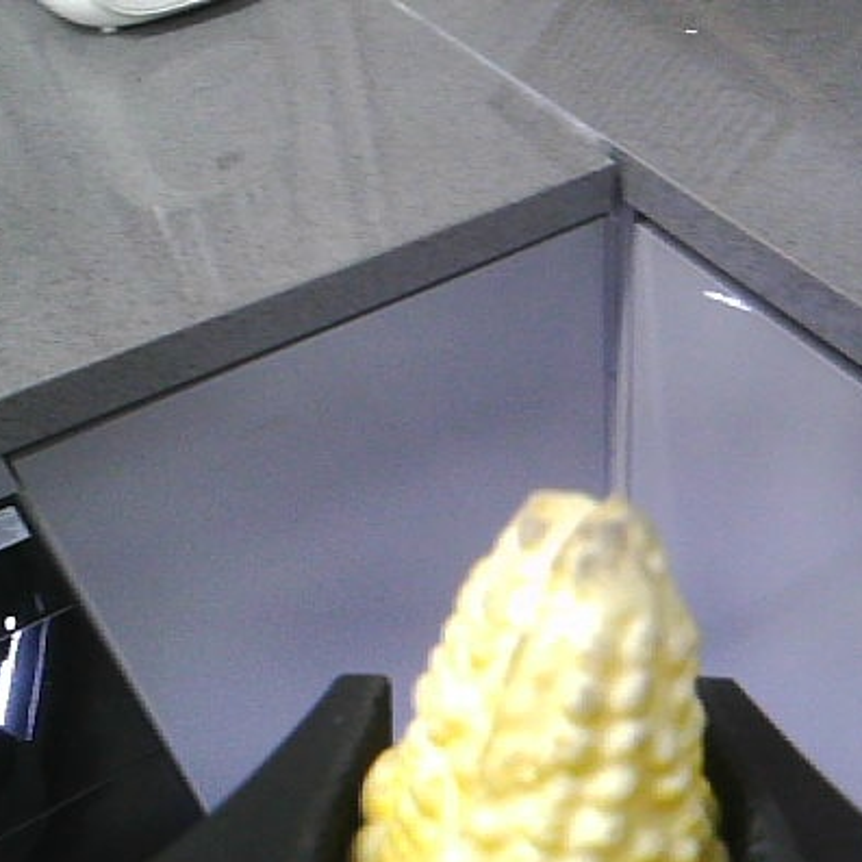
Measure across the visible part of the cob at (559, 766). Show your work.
True size ≈ 2.9 cm
Endpoints: (372, 766), (706, 766)
Size in the image = 706 − 372 = 334 px
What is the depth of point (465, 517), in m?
0.972
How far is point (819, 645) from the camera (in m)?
0.890
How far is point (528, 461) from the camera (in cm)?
96.8
